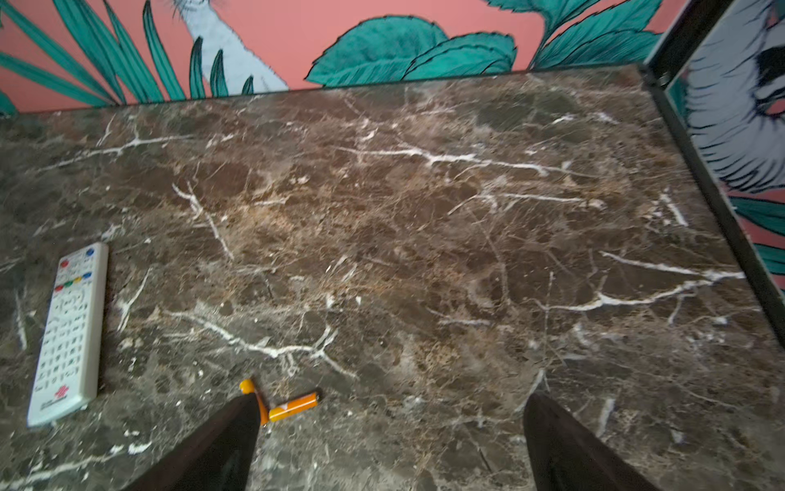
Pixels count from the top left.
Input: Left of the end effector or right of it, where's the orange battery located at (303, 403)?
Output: left
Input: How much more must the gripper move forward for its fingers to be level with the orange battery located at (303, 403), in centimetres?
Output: 10.1 centimetres
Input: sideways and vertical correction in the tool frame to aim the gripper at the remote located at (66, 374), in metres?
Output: 0.308 metres left, then 0.127 metres down
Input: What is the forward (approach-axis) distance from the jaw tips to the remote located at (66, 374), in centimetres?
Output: 12.9 centimetres
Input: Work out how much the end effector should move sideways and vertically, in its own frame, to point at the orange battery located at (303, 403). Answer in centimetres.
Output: 7.3 centimetres left, then 13.2 centimetres down
